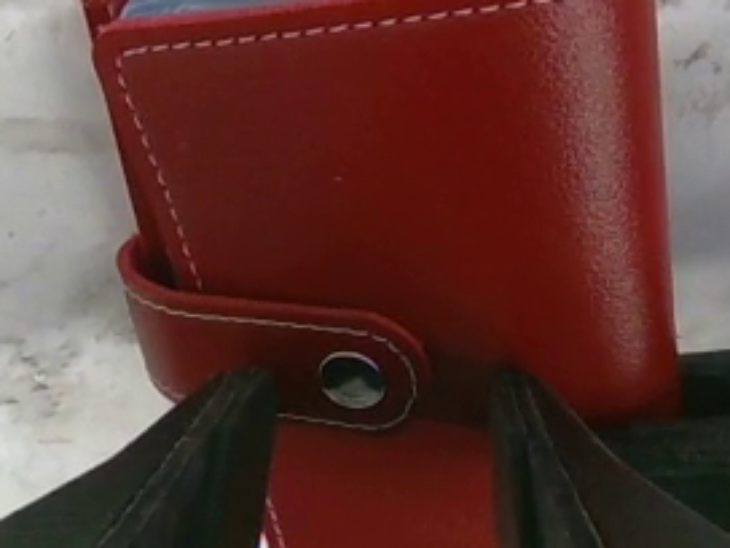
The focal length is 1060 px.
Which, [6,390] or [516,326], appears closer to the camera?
[516,326]

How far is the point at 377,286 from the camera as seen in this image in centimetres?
14.3

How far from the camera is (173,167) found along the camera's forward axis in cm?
14.2

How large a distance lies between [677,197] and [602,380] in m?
0.066

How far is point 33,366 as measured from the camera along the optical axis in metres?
0.172

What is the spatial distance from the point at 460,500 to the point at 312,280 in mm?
43

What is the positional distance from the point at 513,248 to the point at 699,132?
0.074m

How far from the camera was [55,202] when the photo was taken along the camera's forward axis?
0.525 feet

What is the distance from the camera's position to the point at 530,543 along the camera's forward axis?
120 mm

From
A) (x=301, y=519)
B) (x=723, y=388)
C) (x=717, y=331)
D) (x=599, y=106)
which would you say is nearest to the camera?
(x=599, y=106)

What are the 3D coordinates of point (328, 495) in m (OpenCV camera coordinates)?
(-0.006, 0.035, 0.166)

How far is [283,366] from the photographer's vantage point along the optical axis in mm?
153

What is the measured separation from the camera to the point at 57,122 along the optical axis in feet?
0.508

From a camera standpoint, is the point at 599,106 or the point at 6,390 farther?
the point at 6,390

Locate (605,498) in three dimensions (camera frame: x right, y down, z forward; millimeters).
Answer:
(22, 21, 95)

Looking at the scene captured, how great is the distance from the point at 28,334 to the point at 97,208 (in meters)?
0.024

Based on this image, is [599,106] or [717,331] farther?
[717,331]

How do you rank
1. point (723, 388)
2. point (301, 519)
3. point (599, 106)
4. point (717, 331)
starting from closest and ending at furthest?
point (599, 106) < point (723, 388) < point (301, 519) < point (717, 331)

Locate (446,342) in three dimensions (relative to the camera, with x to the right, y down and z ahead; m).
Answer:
(0.011, 0.009, 0.145)

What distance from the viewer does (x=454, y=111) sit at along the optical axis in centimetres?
12.8

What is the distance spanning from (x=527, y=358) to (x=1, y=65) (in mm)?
83

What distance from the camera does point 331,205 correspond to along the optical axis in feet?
0.455

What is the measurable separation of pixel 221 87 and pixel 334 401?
0.158 ft
